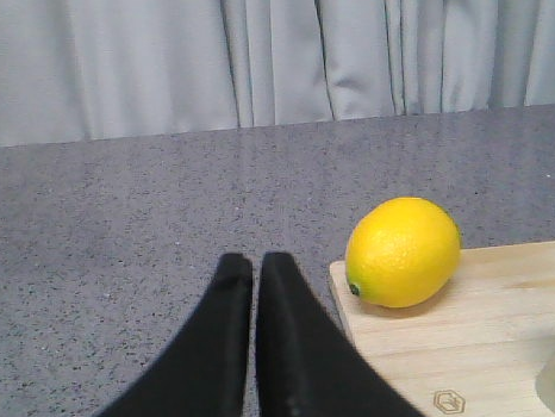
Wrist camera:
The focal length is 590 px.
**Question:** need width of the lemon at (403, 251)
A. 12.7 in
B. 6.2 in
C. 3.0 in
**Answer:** C

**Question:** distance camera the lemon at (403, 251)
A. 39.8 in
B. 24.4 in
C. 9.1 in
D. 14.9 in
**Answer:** D

